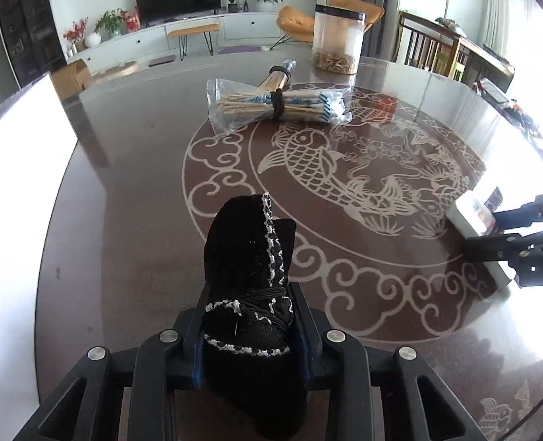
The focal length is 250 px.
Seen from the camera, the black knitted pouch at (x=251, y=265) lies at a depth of 10 cm.
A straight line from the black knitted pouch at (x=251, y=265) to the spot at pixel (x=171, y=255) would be 7 cm long.
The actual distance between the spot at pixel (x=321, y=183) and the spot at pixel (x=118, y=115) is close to 27 cm.
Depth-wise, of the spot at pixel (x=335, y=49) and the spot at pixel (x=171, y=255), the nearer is the spot at pixel (x=171, y=255).
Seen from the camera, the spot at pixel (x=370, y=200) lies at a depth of 18 cm.
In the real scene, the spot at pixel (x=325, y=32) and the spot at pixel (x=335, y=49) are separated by 4 cm, point to point.
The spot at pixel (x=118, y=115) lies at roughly 25 cm from the camera.
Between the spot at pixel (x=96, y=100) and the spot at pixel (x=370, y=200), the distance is 43 cm.
